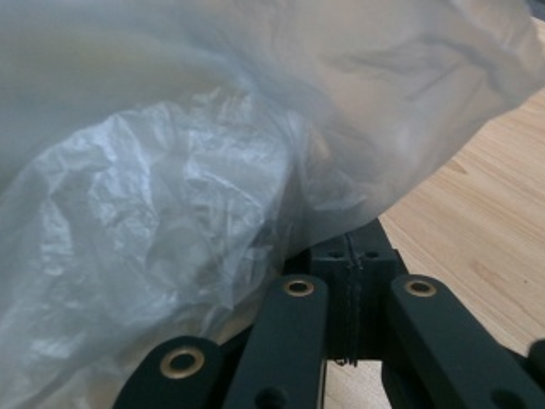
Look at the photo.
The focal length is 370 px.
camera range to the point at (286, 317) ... 0.06 m
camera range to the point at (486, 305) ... 0.19 m
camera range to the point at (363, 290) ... 0.08 m
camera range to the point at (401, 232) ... 0.21 m
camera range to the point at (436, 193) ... 0.23 m
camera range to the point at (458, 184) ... 0.23 m
